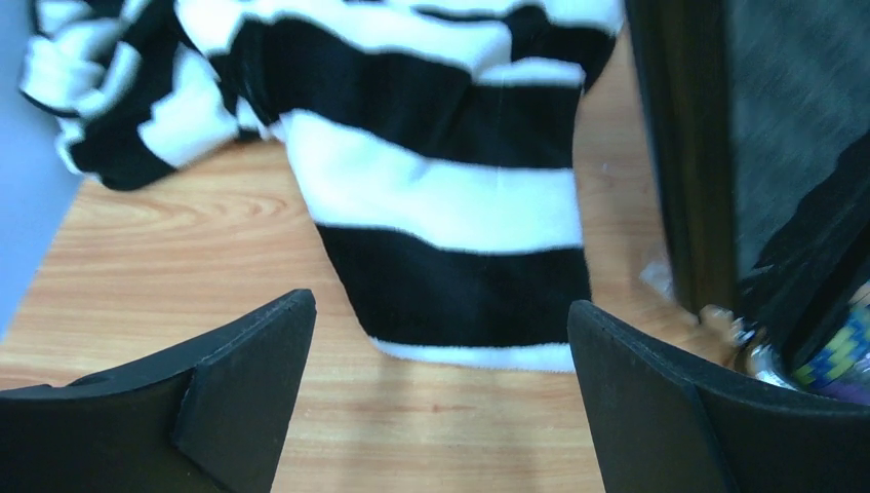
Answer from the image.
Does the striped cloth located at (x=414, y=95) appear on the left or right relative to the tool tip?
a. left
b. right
a.
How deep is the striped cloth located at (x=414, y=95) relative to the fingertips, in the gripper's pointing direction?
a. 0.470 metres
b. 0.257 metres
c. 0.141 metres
c.
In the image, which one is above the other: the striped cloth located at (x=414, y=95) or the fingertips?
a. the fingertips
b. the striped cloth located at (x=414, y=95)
b.
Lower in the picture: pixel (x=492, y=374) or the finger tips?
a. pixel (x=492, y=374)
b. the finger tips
a.
